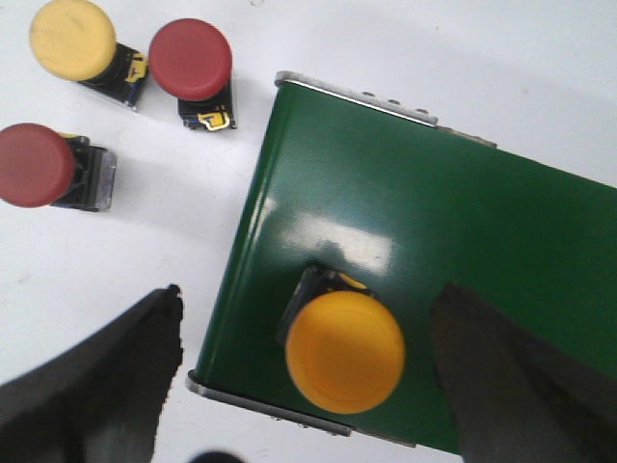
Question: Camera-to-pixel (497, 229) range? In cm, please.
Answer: 23.7 centimeters

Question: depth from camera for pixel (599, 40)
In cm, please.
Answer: 31.9 centimeters

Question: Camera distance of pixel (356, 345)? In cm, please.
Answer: 16.7 centimeters

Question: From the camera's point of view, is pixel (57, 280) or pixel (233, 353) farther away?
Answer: Pixel (57, 280)

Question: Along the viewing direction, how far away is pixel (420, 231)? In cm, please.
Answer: 23.4 centimeters

